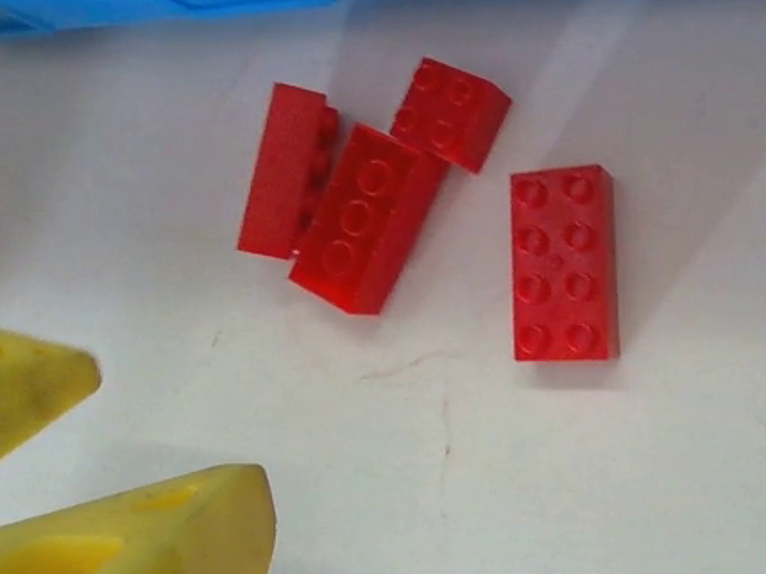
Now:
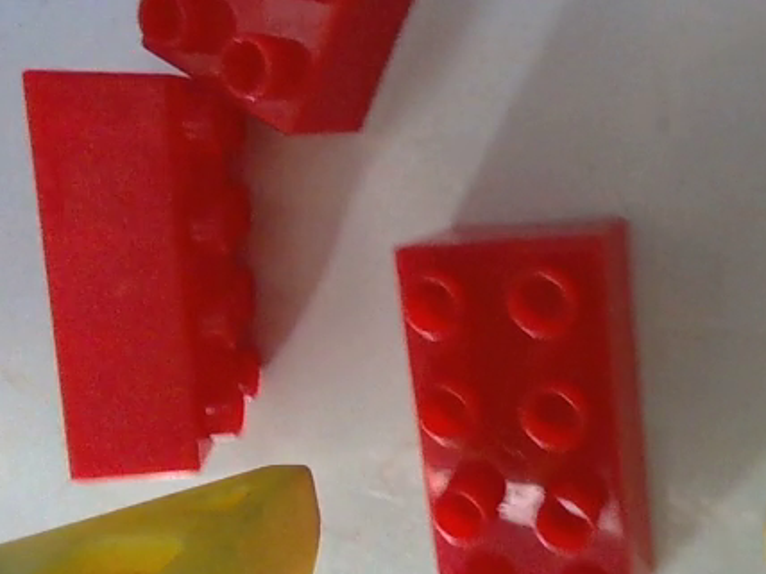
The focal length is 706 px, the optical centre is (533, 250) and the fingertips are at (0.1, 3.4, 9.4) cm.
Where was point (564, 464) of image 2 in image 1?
[583, 259]
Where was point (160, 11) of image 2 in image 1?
[403, 115]
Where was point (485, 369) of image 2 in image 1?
[549, 219]
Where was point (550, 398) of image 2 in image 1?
[579, 228]
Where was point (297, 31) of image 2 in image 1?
[460, 121]
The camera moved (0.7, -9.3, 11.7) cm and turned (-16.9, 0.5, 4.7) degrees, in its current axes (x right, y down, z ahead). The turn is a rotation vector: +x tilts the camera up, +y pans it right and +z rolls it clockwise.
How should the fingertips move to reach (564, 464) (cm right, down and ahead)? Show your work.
In image 1: (583, 259)
Lens distortion: small
Corrected for the turn = (583, 259) rotated by (16.9, -0.5, -4.7) degrees = (570, 41)
Disparity in y = 41 - 464 = -423 px
Pixels from centre = 41 - 250 = -209 px
Depth = (focal length · move down - pixels from centre · move ahead) / disparity = (706 · (-9.3) - (-209) · 11.7) / (-423) = (-6565.8 - (-2445.3)) / (-423) = -4120.5 / (-423) = 9.7 cm
Right of the camera = (x - centre x) · depth / focal length = (564 - 533) · 9.7 / 706 = 0.4 cm
Down from the camera = (y - centre y) · depth / focal length = (464 - 250) · 9.7 / 706 = 2.9 cm
Offset = (right, down, depth) - fingertips = (0.4, 2.9, 9.7) - (0.1, 3.4, 9.4) = (0.3, -0.5, 0.3) cm
Between the fingers? yes
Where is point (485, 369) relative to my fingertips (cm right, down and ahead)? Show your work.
In image 1: (549, 219)
Lens distortion: small
Corrected for the turn = (549, 219) rotated by (16.9, -0.5, -4.7) degrees = (532, 0)
Disparity in y = 0 - 369 = -369 px
Pixels from centre = 0 - 250 = -250 px
Depth = (focal length · move down - pixels from centre · move ahead) / disparity = (706 · (-9.3) - (-250) · 11.7) / (-369) = (-6565.8 - (-2925)) / (-369) = -3640.8 / (-369) = 9.9 cm
Right of the camera = (x - centre x) · depth / focal length = (485 - 533) · 9.9 / 706 = -0.7 cm
Down from the camera = (y - centre y) · depth / focal length = (369 - 250) · 9.9 / 706 = 1.7 cm
Offset = (right, down, depth) - fingertips = (-0.7, 1.7, 9.9) - (0.1, 3.4, 9.4) = (-0.8, -1.7, 0.5) cm
Between the fingers? maybe
